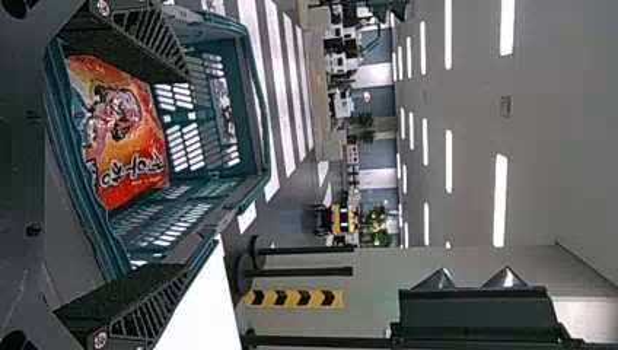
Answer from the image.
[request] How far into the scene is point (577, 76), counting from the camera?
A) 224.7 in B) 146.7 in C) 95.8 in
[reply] C)
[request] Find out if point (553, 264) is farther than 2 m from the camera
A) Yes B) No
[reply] A)
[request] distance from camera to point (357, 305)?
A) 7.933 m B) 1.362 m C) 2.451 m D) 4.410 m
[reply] C)
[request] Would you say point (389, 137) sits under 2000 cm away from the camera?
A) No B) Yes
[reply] B)
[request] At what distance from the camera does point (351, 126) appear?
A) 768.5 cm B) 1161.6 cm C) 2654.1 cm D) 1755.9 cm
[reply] B)
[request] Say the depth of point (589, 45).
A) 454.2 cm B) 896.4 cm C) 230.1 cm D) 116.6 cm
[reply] C)
